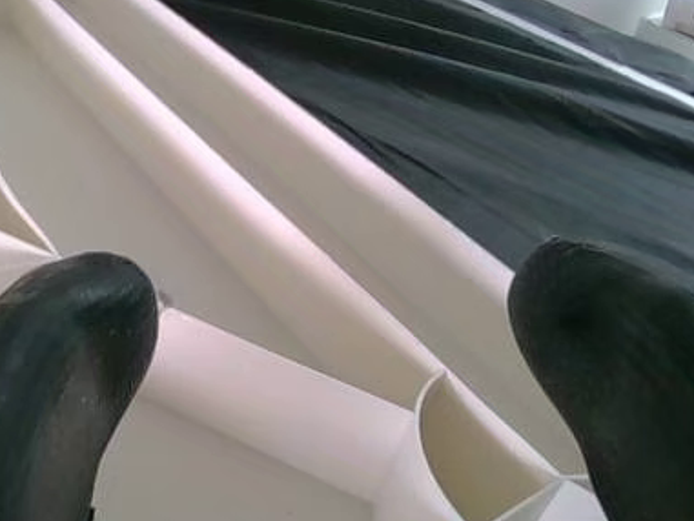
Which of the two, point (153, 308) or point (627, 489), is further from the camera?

Point (153, 308)

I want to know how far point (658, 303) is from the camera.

7.7 cm

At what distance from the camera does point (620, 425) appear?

8.0 cm

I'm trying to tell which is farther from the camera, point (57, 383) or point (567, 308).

Point (567, 308)

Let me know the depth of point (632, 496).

7.8 cm

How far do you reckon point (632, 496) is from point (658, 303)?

2.0 cm

